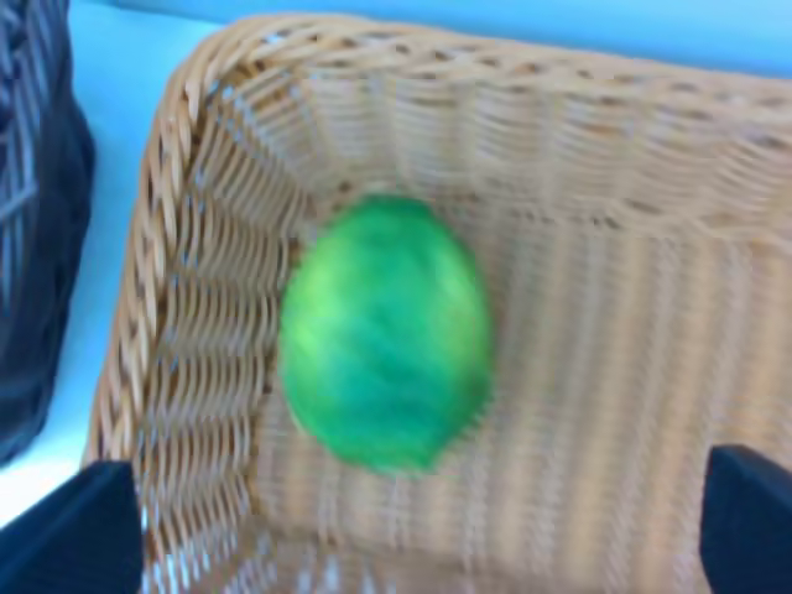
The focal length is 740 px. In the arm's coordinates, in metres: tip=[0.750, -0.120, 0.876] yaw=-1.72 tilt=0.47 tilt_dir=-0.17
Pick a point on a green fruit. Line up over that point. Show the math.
Green fruit: pixel (386, 333)
Where the gripper would land: (409, 439)
Gap right in the image ~ -0.006 m
Gap up in the image ~ 0.028 m
Image right, in the arm's axes = (cos(yaw), sin(yaw)) = (cos(-1.72), sin(-1.72)) = (-0.149, -0.989)
Image up, in the arm's axes = (-sin(yaw), cos(yaw)) = (0.989, -0.149)
Move = gap right * image right + gap up * image up = -0.006 * (-0.149, -0.989) + 0.028 * (0.989, -0.149) = (0.029, 0.002) m
New position = tip + move = (0.750, -0.120) + (0.029, 0.002) = (0.779, -0.118) m
Length of the move = sqrt(0.029**2 + 0.002**2) = 0.029 m
Lined up before moving (within 0.02 m)? 0.029 >= 0.02, so no
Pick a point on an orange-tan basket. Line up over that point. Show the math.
Orange-tan basket: pixel (614, 188)
Where the gripper would land: (409, 439)
Gap right in the image ~ 0.067 m
Gap up in the image ~ 0.075 m
Image right, in the arm's axes = (cos(yaw), sin(yaw)) = (cos(-1.72), sin(-1.72)) = (-0.149, -0.989)
Image up, in the arm's axes = (-sin(yaw), cos(yaw)) = (0.989, -0.149)
Move = gap right * image right + gap up * image up = 0.067 * (-0.149, -0.989) + 0.075 * (0.989, -0.149) = (0.064, -0.077) m
New position = tip + move = (0.750, -0.120) + (0.064, -0.077) = (0.814, -0.197) m
Length of the move = sqrt(0.064**2 + (-0.077)**2) = 0.100 m
Lined up before moving (within 0.02 m)? 0.100 >= 0.02, so no
